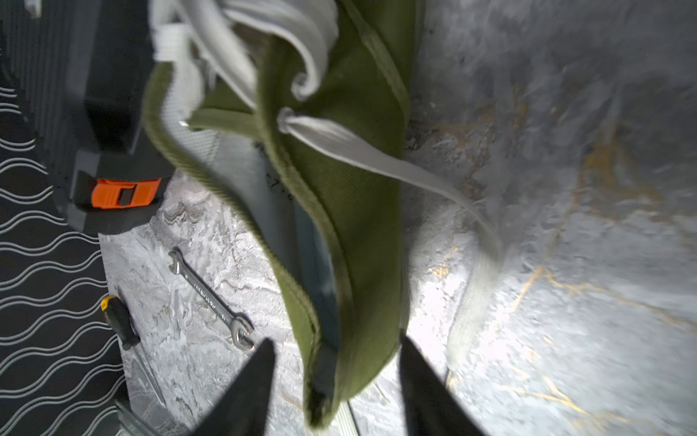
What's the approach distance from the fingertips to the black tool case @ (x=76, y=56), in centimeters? Approx. 16.3 centimeters.
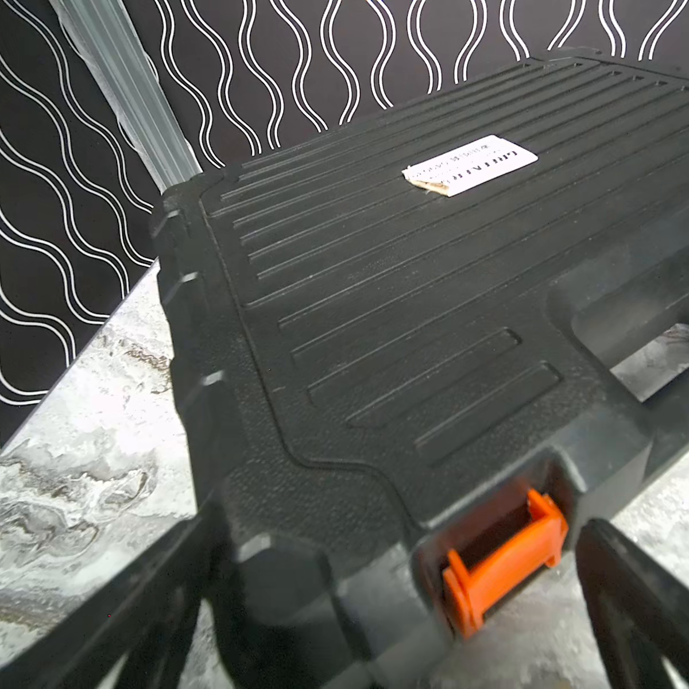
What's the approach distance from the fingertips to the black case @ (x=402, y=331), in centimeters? Approx. 5.5 centimeters.
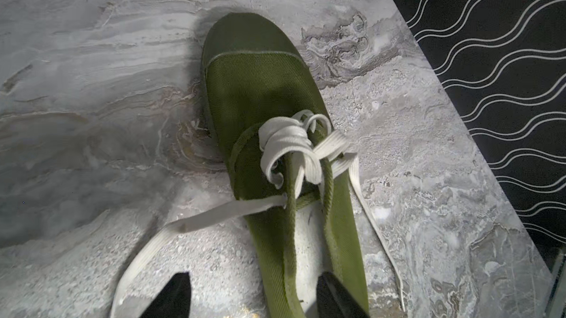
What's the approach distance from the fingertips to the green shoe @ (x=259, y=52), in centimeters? Approx. 12.7 centimeters.
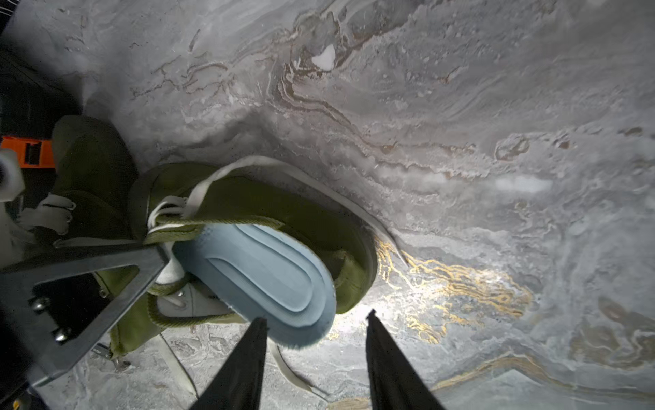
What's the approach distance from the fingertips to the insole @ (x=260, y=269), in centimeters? Approx. 7.0 centimeters.
